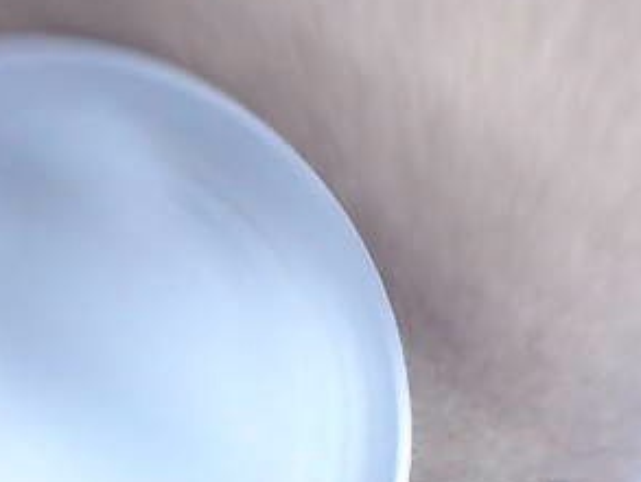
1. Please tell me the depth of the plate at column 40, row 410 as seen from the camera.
0.270 m
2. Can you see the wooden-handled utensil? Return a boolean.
false
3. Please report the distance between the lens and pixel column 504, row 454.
0.261 m
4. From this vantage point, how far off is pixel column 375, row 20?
0.273 m
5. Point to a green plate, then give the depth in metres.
green plate not visible
